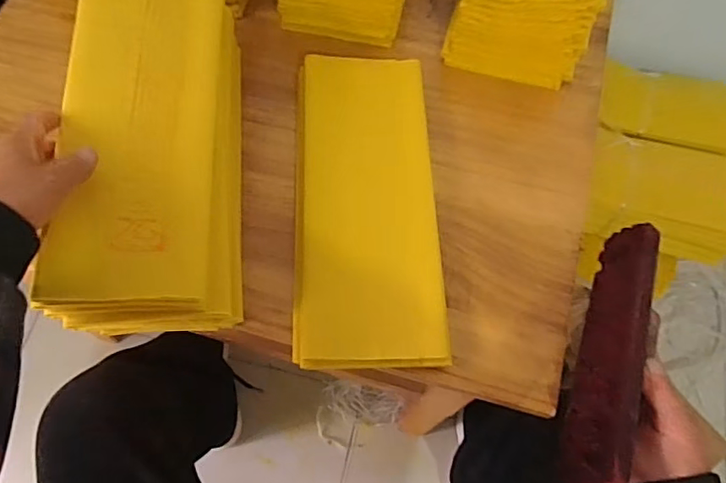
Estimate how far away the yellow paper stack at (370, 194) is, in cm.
50.8
